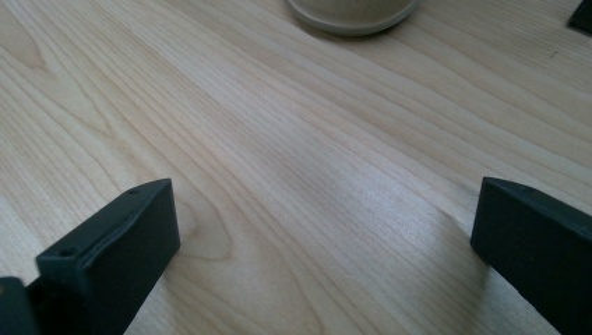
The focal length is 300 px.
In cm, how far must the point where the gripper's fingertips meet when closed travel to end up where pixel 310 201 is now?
2.0

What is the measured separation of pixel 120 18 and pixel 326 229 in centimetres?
12.7

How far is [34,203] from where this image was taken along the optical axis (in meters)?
0.09

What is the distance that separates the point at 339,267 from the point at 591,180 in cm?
8.7

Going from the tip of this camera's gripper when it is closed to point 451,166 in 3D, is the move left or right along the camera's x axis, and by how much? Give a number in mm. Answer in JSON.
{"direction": "right", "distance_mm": 43}

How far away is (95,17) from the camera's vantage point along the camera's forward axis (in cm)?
13.2

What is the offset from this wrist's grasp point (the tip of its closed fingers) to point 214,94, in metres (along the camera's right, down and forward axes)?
(-0.039, -0.034, 0.000)

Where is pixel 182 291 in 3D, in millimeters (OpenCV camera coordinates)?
(-30, 33, 81)

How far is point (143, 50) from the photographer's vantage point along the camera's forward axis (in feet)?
0.40

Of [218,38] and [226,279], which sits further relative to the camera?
[218,38]

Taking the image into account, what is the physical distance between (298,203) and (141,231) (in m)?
0.04

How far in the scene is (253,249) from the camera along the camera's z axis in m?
0.09

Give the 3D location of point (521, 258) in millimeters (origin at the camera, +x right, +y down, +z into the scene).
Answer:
(49, 20, 65)

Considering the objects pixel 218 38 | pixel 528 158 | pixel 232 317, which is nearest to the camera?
pixel 232 317

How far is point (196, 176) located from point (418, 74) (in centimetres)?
9.2

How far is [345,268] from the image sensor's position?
0.09 m

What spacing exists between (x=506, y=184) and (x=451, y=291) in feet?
0.11

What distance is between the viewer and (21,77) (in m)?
0.12

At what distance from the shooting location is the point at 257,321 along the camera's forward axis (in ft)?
0.26

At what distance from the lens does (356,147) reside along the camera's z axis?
0.337ft

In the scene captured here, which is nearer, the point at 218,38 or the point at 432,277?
the point at 432,277

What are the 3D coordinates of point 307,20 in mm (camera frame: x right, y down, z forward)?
(5, -62, 127)

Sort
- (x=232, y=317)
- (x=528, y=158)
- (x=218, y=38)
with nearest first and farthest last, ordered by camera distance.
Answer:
(x=232, y=317)
(x=528, y=158)
(x=218, y=38)

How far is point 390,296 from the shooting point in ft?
0.27

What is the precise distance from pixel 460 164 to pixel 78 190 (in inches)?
4.84

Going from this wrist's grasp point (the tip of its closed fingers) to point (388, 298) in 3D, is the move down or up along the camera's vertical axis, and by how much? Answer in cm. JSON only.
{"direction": "down", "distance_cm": 2.9}

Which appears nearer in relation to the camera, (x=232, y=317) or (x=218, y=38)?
(x=232, y=317)
